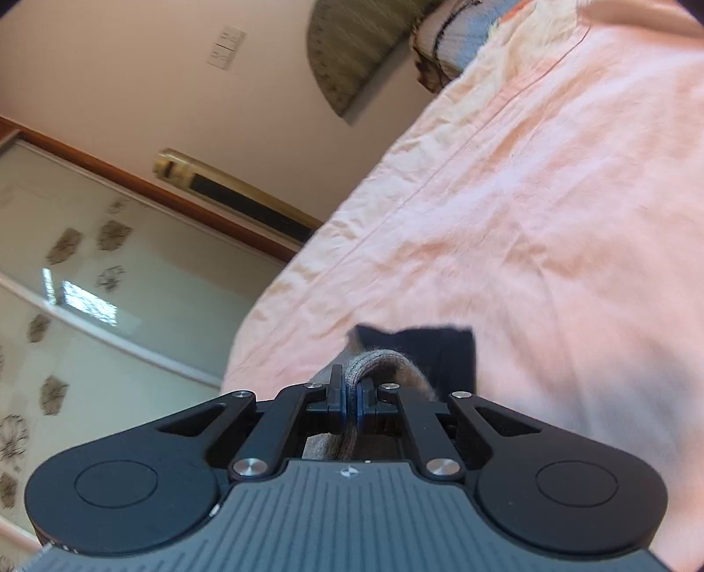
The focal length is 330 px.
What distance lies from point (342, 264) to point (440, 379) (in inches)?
10.03

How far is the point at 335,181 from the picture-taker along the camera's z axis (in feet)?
4.125

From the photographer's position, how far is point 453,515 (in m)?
0.043

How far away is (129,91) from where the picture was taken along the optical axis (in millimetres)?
918

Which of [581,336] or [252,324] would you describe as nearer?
[581,336]

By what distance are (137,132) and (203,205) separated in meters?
0.475

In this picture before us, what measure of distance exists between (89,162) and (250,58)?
0.936m

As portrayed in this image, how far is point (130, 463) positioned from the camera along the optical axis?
0.048 meters

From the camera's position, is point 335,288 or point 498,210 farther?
point 335,288

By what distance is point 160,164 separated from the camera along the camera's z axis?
98.8cm

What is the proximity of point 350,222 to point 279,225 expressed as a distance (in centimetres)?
80.0

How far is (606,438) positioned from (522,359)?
6.4 cm

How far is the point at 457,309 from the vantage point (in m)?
0.211

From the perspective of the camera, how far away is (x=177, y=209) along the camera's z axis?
133.0 cm

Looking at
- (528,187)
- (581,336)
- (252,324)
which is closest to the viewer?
(581,336)

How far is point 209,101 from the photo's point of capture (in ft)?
3.275

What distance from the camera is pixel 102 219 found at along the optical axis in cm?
107.3

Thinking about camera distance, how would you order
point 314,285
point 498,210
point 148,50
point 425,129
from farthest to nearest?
point 148,50
point 314,285
point 425,129
point 498,210

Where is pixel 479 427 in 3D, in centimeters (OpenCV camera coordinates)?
(3.1, 3.2, 6.9)

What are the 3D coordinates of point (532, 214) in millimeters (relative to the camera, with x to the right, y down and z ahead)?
(114, -50, 177)

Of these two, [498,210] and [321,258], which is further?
[321,258]

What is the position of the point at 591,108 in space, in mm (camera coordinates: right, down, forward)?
(163, -125, 148)

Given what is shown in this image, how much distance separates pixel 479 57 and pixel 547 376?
390 millimetres
